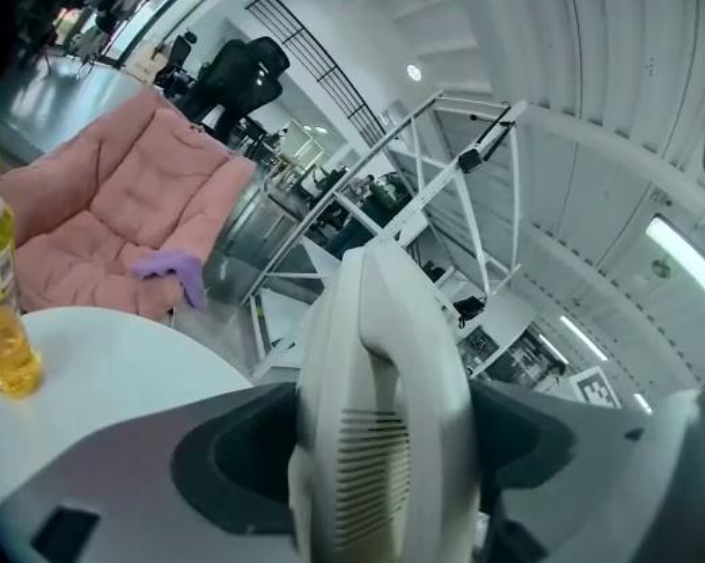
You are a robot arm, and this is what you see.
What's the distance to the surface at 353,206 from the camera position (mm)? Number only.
1009
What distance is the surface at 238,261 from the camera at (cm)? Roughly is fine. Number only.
124
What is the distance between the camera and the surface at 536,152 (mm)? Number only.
1390
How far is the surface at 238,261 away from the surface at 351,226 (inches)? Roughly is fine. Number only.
49
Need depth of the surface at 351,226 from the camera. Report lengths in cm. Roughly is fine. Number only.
215
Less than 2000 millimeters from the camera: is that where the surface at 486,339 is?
No.
